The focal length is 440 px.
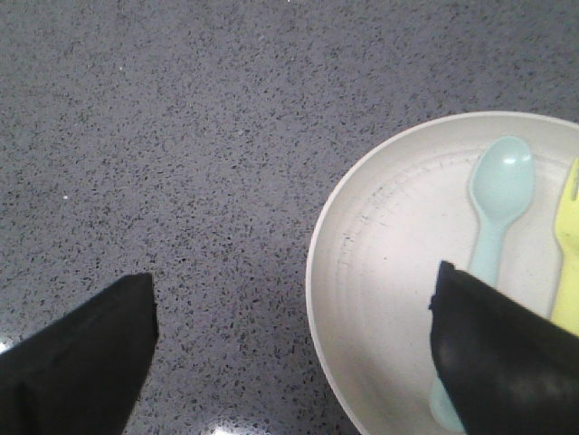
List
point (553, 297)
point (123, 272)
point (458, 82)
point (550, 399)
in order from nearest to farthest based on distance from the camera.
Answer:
1. point (550, 399)
2. point (553, 297)
3. point (123, 272)
4. point (458, 82)

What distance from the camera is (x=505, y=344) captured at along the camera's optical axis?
8.0 centimetres

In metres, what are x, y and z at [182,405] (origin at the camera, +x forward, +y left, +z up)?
(0.238, 0.057, -0.110)

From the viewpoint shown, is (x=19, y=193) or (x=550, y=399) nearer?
(x=550, y=399)

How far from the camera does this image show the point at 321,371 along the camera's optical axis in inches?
9.19

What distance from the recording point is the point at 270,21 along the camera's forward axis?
0.355 meters

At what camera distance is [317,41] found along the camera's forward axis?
1.106 feet

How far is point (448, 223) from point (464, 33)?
5.77 inches

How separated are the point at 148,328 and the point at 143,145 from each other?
24.0 cm

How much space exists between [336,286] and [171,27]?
0.852ft

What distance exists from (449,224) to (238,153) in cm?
14.3

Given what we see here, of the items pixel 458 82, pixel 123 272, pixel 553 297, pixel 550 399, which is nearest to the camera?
pixel 550 399

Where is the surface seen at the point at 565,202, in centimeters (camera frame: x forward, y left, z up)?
(24.5, -15.1, -0.3)

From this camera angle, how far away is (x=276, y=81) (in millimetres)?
326

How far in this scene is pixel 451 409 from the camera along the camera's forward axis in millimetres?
211

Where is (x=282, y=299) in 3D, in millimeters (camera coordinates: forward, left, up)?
(254, 4, -58)

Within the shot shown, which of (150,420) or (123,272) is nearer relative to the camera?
(150,420)

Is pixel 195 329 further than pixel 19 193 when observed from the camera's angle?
No

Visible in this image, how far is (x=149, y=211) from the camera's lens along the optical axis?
0.293 meters

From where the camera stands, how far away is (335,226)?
9.81 inches

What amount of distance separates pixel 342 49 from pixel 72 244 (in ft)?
0.759

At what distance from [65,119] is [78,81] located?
1.47 inches

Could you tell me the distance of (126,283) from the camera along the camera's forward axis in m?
0.097
